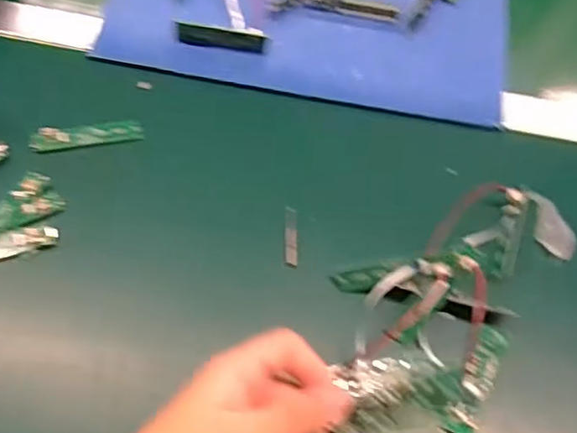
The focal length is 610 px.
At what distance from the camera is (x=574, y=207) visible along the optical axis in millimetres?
515

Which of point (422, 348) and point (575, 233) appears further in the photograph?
point (575, 233)

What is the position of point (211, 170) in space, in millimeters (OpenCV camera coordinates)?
(-63, -37, 495)

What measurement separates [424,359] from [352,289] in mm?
69

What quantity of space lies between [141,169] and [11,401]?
198mm

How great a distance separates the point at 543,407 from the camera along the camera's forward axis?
1.434ft

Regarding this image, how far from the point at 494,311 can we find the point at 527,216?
0.09m

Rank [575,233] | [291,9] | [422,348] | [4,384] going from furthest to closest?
[291,9] > [575,233] > [422,348] > [4,384]

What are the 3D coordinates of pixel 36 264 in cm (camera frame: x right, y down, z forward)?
(-18.4, 3.5, 42.9)

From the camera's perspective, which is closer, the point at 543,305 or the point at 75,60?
the point at 543,305

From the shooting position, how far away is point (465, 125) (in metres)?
0.53

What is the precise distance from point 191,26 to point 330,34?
0.413 feet

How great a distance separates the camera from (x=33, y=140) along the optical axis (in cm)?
47.7

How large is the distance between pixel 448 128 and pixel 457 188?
0.05m

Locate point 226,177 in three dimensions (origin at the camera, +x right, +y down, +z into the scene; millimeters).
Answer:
(-51, -31, 496)

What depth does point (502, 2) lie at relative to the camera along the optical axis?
2.016 feet

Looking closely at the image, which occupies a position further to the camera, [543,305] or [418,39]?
[418,39]

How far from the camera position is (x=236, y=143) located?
0.51 meters

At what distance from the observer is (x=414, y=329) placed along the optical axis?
44.1cm

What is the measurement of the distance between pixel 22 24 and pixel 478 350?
20.80 inches

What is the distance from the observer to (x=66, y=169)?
0.47m

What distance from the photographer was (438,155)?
522 mm

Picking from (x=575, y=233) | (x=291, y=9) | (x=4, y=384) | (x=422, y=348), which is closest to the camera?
(x=4, y=384)
